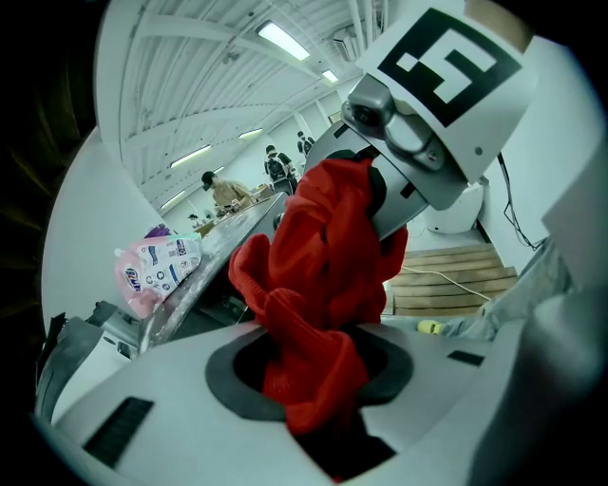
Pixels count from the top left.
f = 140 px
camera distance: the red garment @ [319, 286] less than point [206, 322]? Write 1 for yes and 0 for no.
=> 1
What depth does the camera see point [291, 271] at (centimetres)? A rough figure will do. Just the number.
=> 10
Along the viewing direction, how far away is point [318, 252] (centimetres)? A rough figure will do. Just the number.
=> 10
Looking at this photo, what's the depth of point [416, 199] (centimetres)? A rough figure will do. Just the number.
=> 7
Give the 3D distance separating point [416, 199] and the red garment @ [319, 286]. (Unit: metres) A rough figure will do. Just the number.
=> 0.09
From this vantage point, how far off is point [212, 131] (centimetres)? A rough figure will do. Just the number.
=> 253
